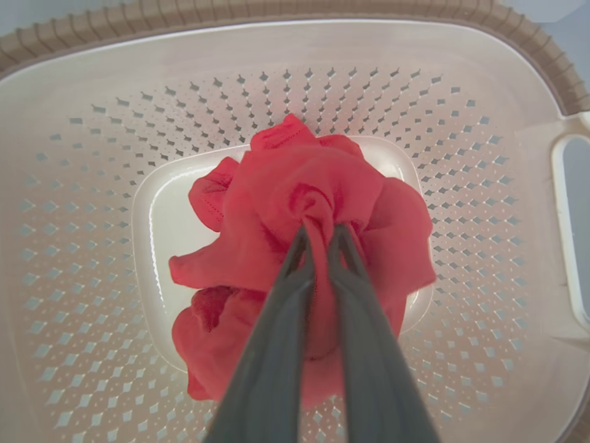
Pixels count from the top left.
In terms of distance to the camera, which is greater: the basket located at (x=491, y=184) or the spot at pixel (x=109, y=60)? the basket located at (x=491, y=184)
In terms of distance to the camera, which is greater: the spot at pixel (x=155, y=63) or the spot at pixel (x=160, y=25)? the spot at pixel (x=155, y=63)
In terms of distance to the camera, which is greater: the spot at pixel (x=388, y=41) or the spot at pixel (x=356, y=79)? the spot at pixel (x=356, y=79)
In terms of distance to the camera, which is greater: the spot at pixel (x=176, y=128) or the spot at pixel (x=171, y=367)? the spot at pixel (x=171, y=367)
What's the spatial distance between the spot at pixel (x=356, y=79) and the spot at pixel (x=109, y=60)? 12.5 cm
